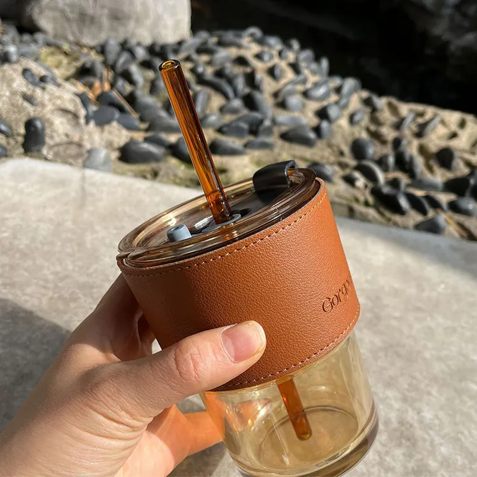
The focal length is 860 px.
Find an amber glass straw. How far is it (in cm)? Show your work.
Location: (217, 200)
Edges: (166, 62), (304, 439)
Span in the image = sqrt((304 - 166)^2 + (439 - 62)^2) = 401 px
Physical span ≈ 18.2 cm
Depth = focal length * physical span / span in the image = 860 * 18.2 / 401 = 39.0 cm
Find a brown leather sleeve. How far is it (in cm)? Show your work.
Location: (259, 291)
Edges: (141, 306), (351, 280)
Span in the image = sqrt((351 - 141)^2 + (306 - 280)^2) = 212 px
Physical span ≈ 9.0 cm
Depth = focal length * physical span / span in the image = 860 * 9.0 / 212 = 36.5 cm
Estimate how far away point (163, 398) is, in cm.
37.1
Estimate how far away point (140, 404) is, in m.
0.373
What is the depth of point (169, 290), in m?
0.363
